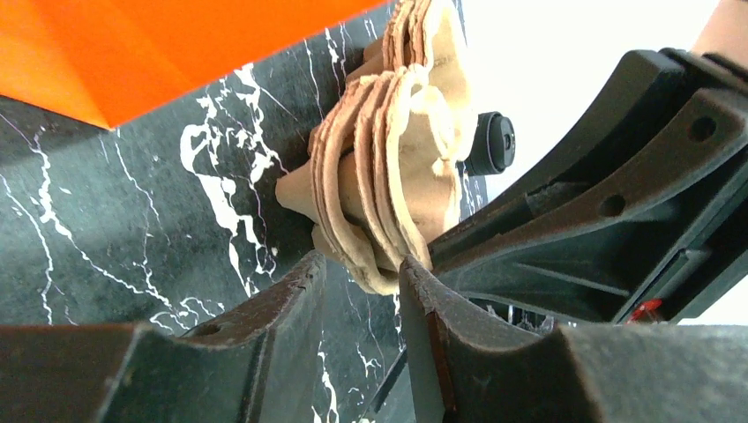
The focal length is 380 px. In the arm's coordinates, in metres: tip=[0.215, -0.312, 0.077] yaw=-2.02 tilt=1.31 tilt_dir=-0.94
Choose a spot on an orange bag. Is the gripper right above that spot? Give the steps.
Orange bag: pixel (102, 57)
Spot straight below the gripper: (240, 261)
Error right in the picture ≈ -0.083 m
Error up in the picture ≈ 0.051 m
Picture right, in the arm's axes = (cos(yaw), sin(yaw)) = (cos(-2.02), sin(-2.02)) = (-0.434, -0.901)
Picture up, in the arm's axes = (-sin(yaw), cos(yaw)) = (0.901, -0.434)
Move = error right * picture right + error up * picture up = -0.083 * (-0.434, -0.901) + 0.051 * (0.901, -0.434) = (0.082, 0.053) m
Target = tip + move = (0.215, -0.312) + (0.082, 0.053) = (0.297, -0.259) m
Distance to move = sqrt(0.082^2 + 0.053^2) = 0.098 m
Lined up (within 0.02 m)? 0.098 >= 0.02, so no
